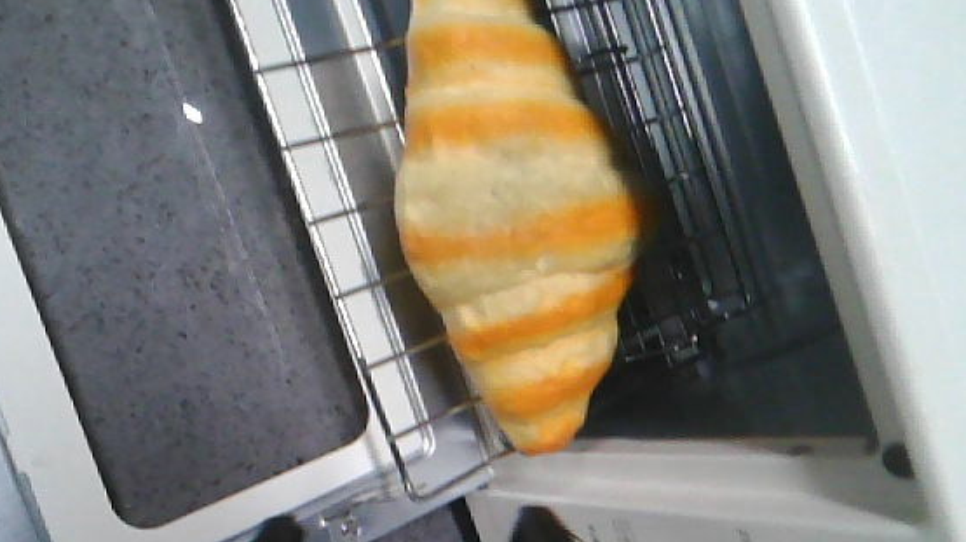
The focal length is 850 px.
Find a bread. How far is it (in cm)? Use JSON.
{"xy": [520, 215], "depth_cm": 22.9}
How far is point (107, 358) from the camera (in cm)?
28.3
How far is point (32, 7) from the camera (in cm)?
28.3
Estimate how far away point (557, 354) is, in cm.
24.5
